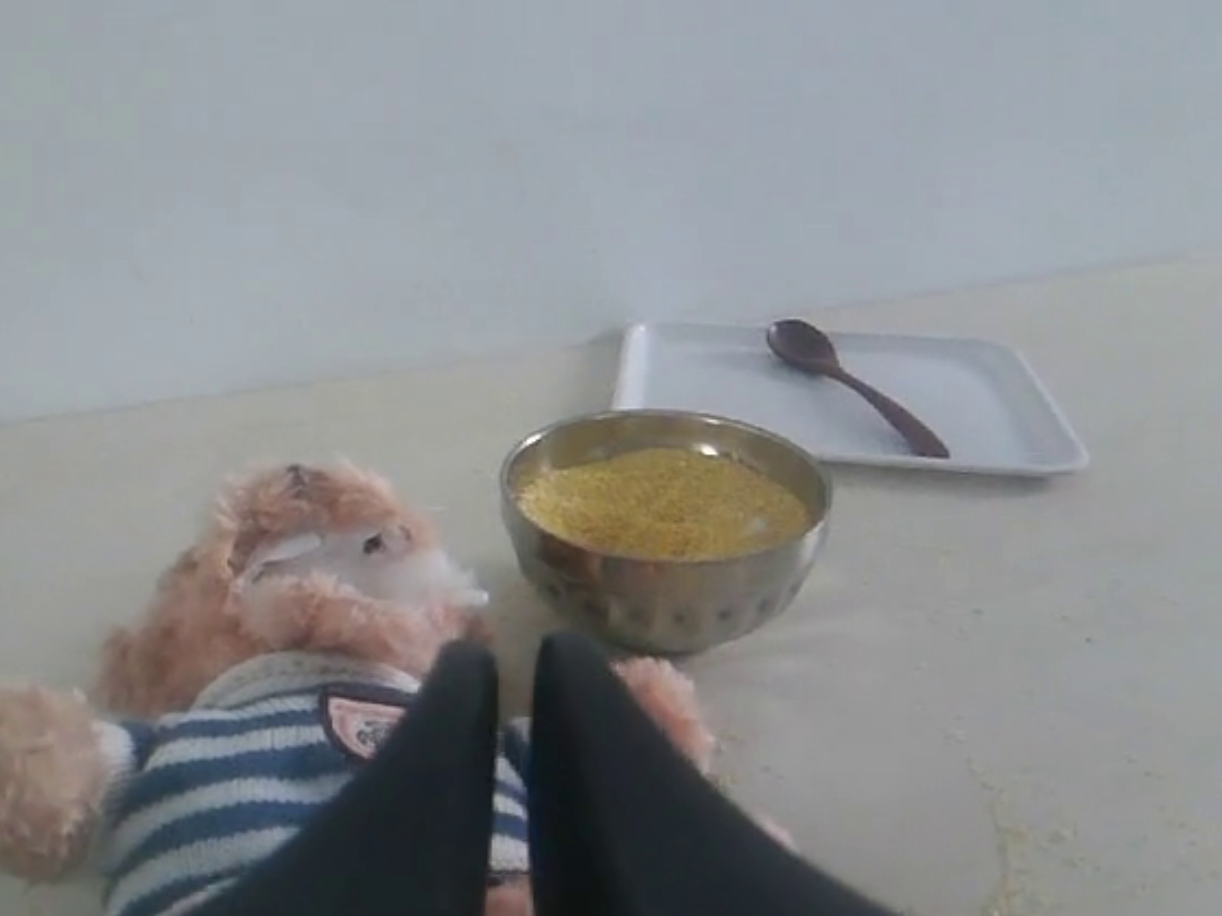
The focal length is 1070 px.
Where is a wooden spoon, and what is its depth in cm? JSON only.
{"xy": [792, 339], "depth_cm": 73.1}
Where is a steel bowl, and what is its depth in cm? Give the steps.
Position in the image: (645, 606)
Edge pixels: (508, 532), (825, 532)
Size in pixels = 825 - 508 = 317 px
True size: about 12.4 cm
Distance from the camera = focal length * true size / size in pixels = 1070 * 12.4 / 317 = 41.9 cm
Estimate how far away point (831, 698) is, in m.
0.435
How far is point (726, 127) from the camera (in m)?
0.719
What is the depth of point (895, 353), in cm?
75.2
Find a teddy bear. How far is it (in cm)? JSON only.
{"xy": [291, 632], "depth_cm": 31.1}
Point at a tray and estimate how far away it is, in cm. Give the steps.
Position in the image: (971, 388)
Edge pixels: (618, 384), (1061, 411)
Size in pixels = sqrt((1061 - 618)^2 + (411 - 384)^2) = 444 px
True size: about 26.8 cm
Distance from the camera = focal length * true size / size in pixels = 1070 * 26.8 / 444 = 64.6 cm
